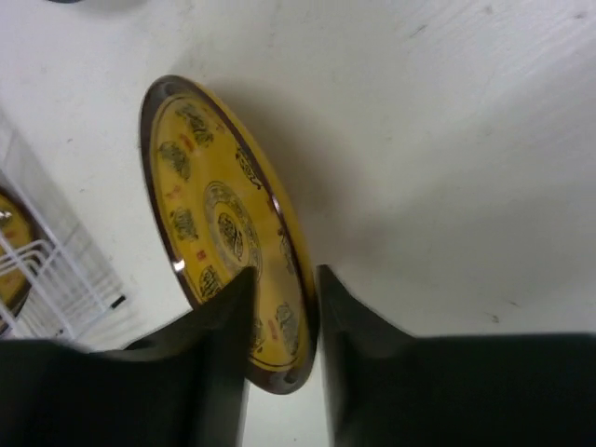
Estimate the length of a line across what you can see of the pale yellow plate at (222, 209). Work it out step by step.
True size ≈ 13.8 cm
Opposite edges: (168, 76), (293, 389)
Size in pixels = sqrt((293 - 168)^2 + (389 - 76)^2) = 337 px
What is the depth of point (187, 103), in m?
0.152
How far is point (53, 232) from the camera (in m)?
0.347
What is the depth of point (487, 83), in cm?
11.1
